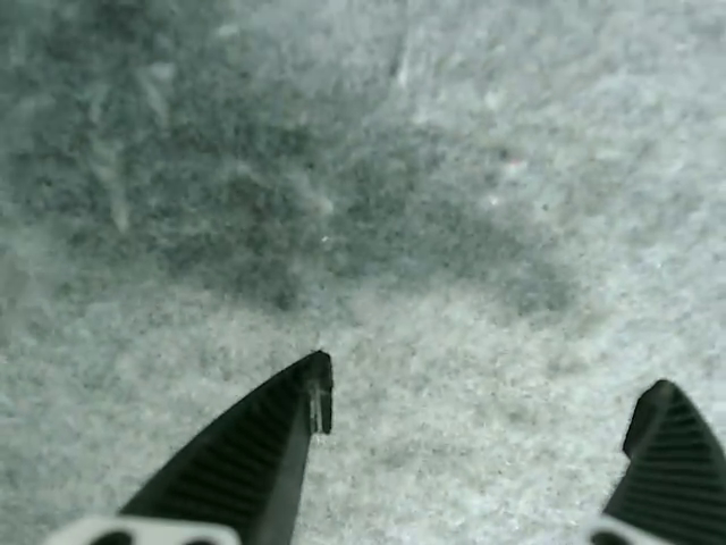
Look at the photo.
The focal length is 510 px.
the point at 598,449 depth (from camera): 14 centimeters
est. distance the point at 708,288 to the point at 598,449: 5 centimeters
the point at 183,282 z-depth: 13 centimeters
the point at 702,21 depth value: 12 centimeters
nearer to lens (the point at 378,410 / the point at 432,112): the point at 432,112
